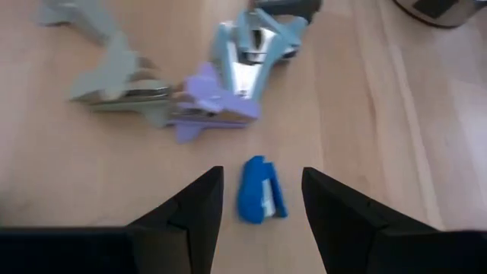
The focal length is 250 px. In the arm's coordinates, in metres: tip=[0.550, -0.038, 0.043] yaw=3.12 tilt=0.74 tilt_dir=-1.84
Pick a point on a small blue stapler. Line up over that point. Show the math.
Small blue stapler: pixel (259, 192)
Spot straight below the gripper: (248, 190)
Gap right in the picture ≈ 0.006 m
Gap up in the picture ≈ -0.001 m
Picture right, in the arm's axes = (cos(yaw), sin(yaw)) = (cos(3.12), sin(3.12)) = (-1.000, 0.022)
Picture up, in the arm's axes = (-sin(yaw), cos(yaw)) = (-0.022, -1.000)
Move = gap right × picture right + gap up × picture up = 0.006 × (-1.000, 0.022) + (-0.001) × (-0.022, -1.000) = (-0.006, 0.001) m
New position = tip + move = (0.550, -0.038) + (-0.006, 0.001) = (0.544, -0.037) m
Distance to move = √((-0.006)² + 0.001²) = 0.006 m
Lined up to begin with (within 0.02 m)? 0.006 < 0.02, so yes
